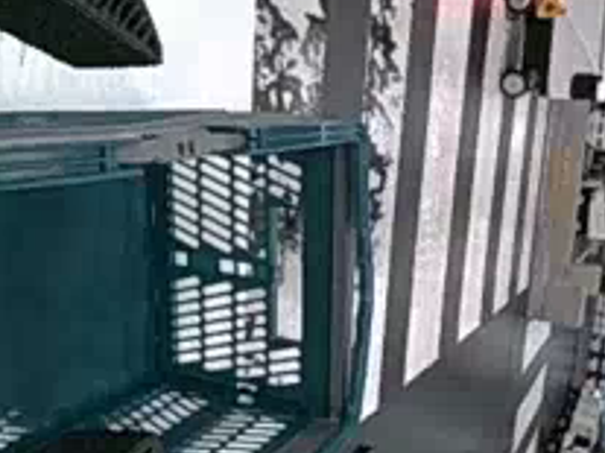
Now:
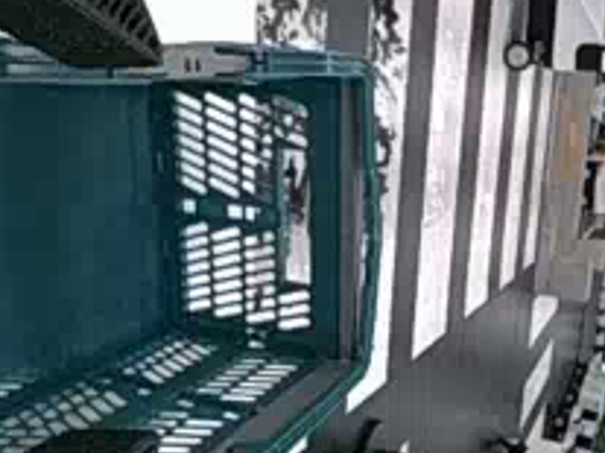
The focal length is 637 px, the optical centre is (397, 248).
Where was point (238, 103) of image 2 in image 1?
[232, 161]
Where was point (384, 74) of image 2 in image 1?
[380, 102]
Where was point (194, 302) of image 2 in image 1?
[184, 354]
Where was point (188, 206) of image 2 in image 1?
[180, 258]
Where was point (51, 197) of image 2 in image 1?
[42, 255]
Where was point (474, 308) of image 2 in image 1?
[468, 332]
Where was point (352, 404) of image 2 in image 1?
hidden
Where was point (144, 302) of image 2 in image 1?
[133, 354]
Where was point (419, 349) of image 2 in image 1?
[411, 374]
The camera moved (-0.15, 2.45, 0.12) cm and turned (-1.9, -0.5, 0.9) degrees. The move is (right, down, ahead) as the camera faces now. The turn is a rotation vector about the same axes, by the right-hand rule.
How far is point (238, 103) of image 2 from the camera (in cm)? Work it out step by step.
Same point in image 1: (232, 161)
Lens distortion: small
Without the rotation = (232, 161) rotated by (1.9, 0.5, -0.9) degrees = (236, 142)
Parallax in y = 142 - 103 = 39 px
Pixels from centre = 142 - 248 = -106 px
Depth = (focal length × move down - pixels from centre × move ahead) / parallax = (637 × 2.45 - (-106) × 0.12) / 39 = (1560.65 - (-12.72)) / 39 = 1573.37 / 39 = 40.3 cm
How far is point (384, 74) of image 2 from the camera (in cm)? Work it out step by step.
Same point in image 1: (380, 102)
Lens distortion: small
Without the rotation = (380, 102) rotated by (1.9, 0.5, -0.9) degrees = (383, 80)
Parallax in y = 80 - 74 = 6 px, too small to triangulate
Depth by eye ≈ 250.5 cm
